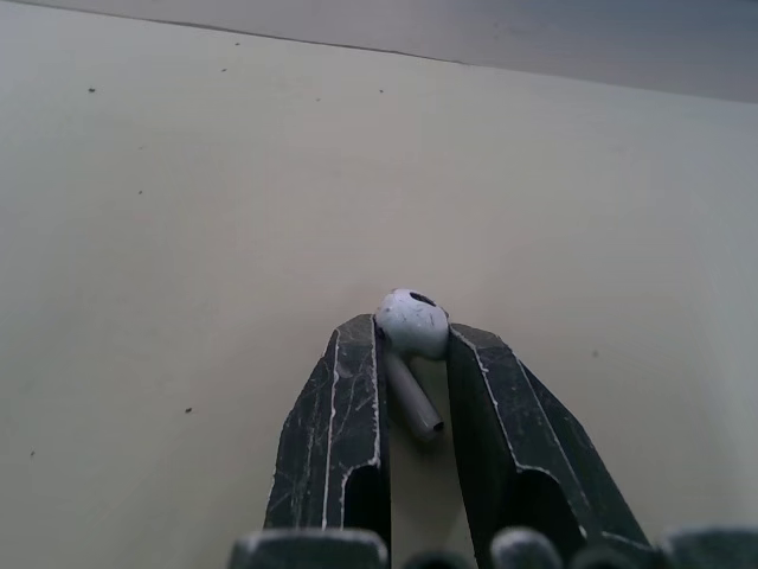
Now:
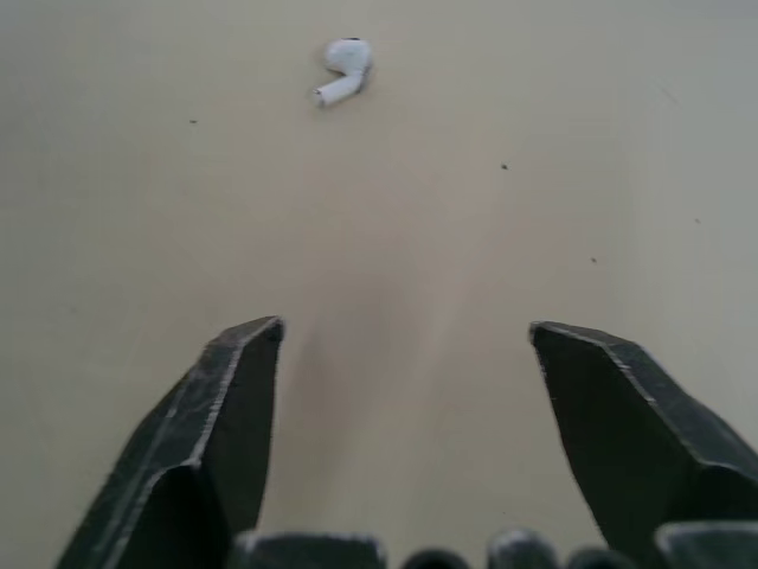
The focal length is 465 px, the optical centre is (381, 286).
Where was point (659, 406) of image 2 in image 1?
on the gripper
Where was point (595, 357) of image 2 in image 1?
on the gripper
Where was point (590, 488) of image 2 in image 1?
on the gripper
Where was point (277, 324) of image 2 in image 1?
on the gripper
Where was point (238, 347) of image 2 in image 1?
on the gripper
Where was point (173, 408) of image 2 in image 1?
on the gripper
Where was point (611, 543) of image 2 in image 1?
on the gripper
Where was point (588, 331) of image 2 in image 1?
on the gripper
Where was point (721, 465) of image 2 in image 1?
on the gripper
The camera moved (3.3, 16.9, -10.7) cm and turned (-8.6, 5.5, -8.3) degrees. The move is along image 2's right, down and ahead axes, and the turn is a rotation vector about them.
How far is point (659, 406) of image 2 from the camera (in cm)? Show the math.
Match in image 1: it moves with the camera, so can't triangulate
Depth by eye ≈ 6.4 cm
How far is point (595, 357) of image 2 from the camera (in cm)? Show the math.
Match in image 1: it moves with the camera, so can't triangulate
Depth by eye ≈ 7.8 cm
